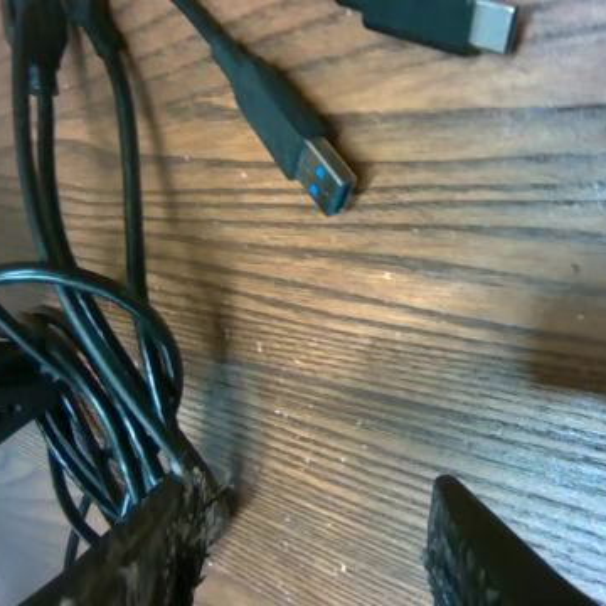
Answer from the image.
The in-plane displacement between the gripper axis and the USB plug at (480, 32) amounts to 3 centimetres to the right and 7 centimetres up.
Along the tool axis, the USB plug at (480, 32) sits beyond the tool tip by 3 centimetres.
